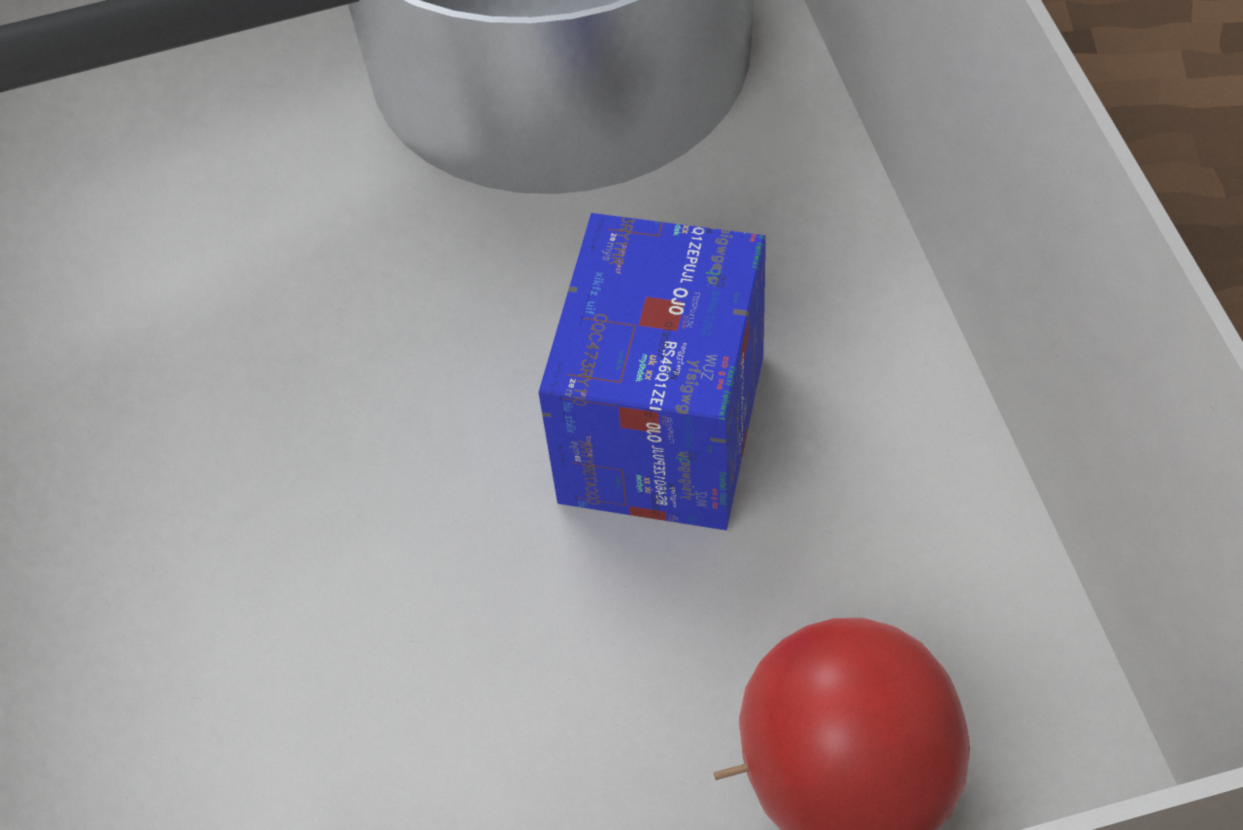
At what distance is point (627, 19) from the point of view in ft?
2.05

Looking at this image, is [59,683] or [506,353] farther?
[506,353]

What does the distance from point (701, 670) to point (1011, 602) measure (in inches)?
4.24

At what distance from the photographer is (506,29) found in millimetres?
620

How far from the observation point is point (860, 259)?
66.9cm

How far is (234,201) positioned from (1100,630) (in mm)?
379

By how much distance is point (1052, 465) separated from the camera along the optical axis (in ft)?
1.92

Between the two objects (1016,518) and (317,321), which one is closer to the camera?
(1016,518)

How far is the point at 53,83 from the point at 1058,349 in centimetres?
45.1

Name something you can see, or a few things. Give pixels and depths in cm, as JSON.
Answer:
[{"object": "box", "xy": [655, 369], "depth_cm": 55.7}]

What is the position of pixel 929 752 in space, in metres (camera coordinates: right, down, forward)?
(0.088, 0.096, 0.489)

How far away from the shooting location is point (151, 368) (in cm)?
65.9

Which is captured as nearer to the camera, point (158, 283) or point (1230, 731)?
point (1230, 731)

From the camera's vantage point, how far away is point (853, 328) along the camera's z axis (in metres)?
0.65

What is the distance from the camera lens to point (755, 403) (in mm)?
634

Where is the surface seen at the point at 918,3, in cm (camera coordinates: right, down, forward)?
(10.4, -14.4, 60.2)

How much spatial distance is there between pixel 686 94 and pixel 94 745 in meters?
0.33

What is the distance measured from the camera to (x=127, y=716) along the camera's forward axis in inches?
22.73
